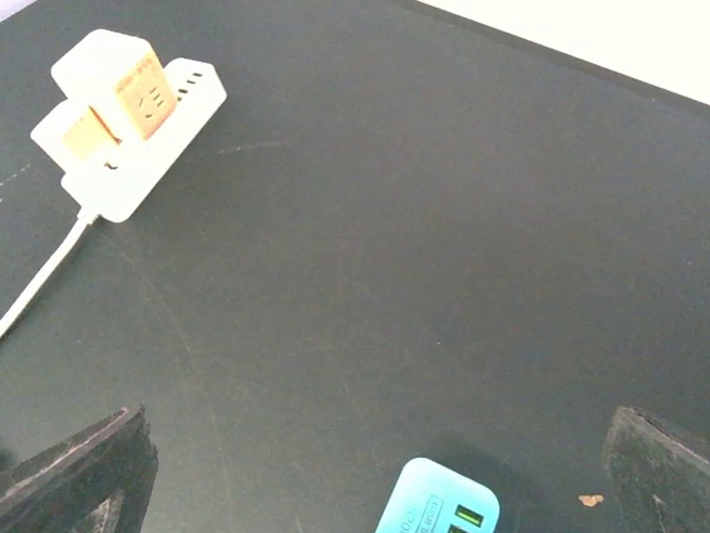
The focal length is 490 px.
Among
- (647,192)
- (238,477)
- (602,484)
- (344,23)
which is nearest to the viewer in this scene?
(602,484)

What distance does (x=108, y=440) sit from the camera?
0.08 meters

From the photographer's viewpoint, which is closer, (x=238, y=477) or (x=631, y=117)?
(x=238, y=477)

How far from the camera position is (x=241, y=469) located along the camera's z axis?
0.950 ft

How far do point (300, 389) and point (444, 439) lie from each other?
93 mm

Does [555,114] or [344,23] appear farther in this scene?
[344,23]

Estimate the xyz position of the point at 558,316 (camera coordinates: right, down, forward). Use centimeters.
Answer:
(12.9, 3.2, 31.0)

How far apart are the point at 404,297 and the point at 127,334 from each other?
19.3cm

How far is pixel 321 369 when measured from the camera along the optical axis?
31.4 cm

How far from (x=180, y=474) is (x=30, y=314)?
0.18 metres

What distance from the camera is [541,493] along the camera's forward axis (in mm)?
262

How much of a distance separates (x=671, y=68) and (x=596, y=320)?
23.5 centimetres

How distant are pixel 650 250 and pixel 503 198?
0.10m

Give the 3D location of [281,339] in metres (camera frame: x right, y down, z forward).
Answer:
(-0.048, 0.048, 0.328)

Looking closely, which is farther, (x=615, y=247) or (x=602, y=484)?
(x=615, y=247)

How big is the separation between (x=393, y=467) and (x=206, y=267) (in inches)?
7.56

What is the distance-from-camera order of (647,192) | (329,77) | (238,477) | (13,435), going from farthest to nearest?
(329,77), (647,192), (13,435), (238,477)

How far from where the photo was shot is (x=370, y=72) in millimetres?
450

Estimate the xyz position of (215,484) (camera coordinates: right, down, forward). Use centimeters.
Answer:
(-8.1, 12.7, 28.7)

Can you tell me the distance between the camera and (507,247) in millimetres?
339

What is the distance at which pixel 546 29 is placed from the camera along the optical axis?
0.44 metres

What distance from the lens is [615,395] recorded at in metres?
0.28

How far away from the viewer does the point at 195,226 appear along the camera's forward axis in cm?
38.4
